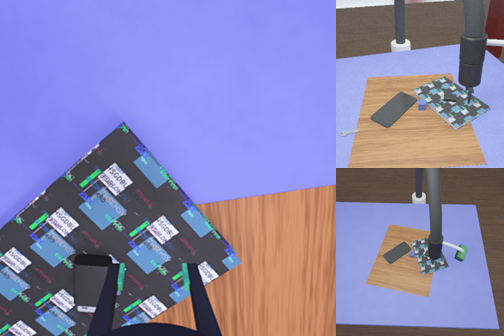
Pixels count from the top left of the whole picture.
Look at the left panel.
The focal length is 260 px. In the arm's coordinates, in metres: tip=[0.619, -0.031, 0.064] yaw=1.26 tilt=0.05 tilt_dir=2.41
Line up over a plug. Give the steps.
Plug: pixel (89, 280)
Where the gripper would land: (151, 226)
Error right in the picture ≈ -0.047 m
Error up in the picture ≈ -0.035 m
Picture right, in the arm's axes = (cos(yaw), sin(yaw)) = (cos(1.26), sin(1.26)) = (0.306, 0.952)
Picture up, in the arm's axes = (-sin(yaw), cos(yaw)) = (-0.952, 0.306)
Move = error right × picture right + error up × picture up = -0.047 × (0.306, 0.952) + (-0.035) × (-0.952, 0.306) = (0.019, -0.055) m
Goal = tip + move = (0.619, -0.031) + (0.019, -0.055) = (0.638, -0.086) m
Length of the move = √(0.019² + (-0.055)²) = 0.058 m
Lined up before the move (within 0.02 m)? 0.058 ≥ 0.02, so no
